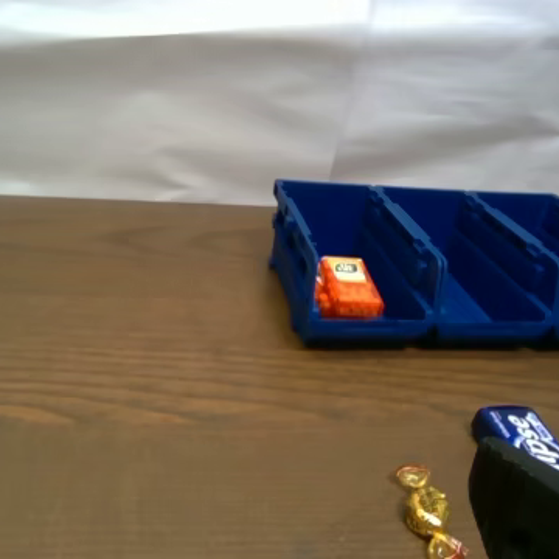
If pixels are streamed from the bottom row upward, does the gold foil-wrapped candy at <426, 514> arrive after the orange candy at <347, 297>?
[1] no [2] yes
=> 1
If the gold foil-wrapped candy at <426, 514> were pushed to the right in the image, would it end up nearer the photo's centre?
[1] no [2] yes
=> 1
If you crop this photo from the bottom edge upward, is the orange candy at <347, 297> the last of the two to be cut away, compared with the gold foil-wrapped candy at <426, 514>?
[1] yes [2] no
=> 1
